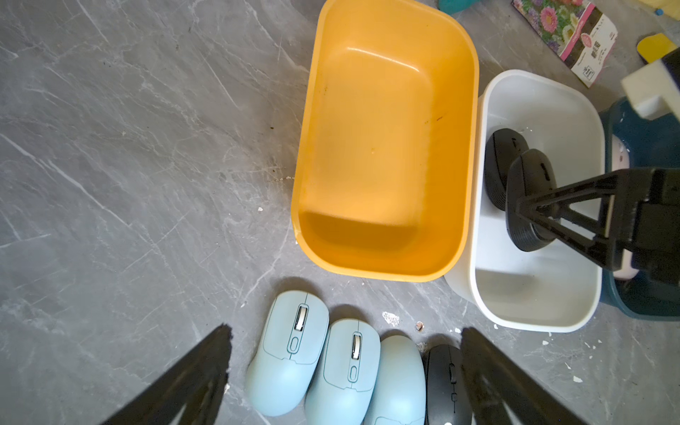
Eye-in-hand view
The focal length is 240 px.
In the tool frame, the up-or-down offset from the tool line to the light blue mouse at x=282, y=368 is 4.7 inches down.
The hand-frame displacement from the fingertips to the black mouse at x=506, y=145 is 7.7 inches right, 0.8 inches up and 8.7 inches forward.
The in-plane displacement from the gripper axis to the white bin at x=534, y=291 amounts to 9.3 inches right and 5.2 inches down.
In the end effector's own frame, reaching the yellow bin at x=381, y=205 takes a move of 1.8 inches right, 1.3 inches down and 7.0 inches forward.
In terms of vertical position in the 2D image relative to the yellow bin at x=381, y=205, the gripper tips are further down.
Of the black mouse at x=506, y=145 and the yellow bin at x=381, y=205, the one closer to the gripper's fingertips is the yellow bin.
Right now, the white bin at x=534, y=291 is 12.3 inches from the gripper tips.
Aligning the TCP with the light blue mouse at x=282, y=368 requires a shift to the left.
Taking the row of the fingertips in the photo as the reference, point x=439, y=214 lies above it.
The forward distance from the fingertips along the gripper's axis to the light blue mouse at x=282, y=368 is 2.4 inches.
